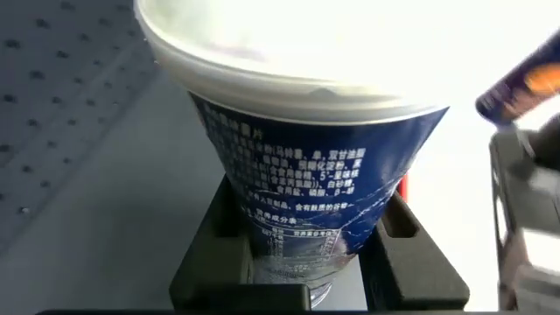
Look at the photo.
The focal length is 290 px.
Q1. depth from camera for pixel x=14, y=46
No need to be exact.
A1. 0.18 m.

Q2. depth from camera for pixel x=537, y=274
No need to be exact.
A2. 0.37 m.

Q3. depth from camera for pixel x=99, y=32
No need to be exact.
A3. 0.24 m.

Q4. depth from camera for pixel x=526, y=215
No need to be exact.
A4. 0.41 m.

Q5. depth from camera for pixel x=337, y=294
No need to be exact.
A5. 0.21 m.

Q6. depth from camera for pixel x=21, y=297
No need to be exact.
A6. 0.20 m.

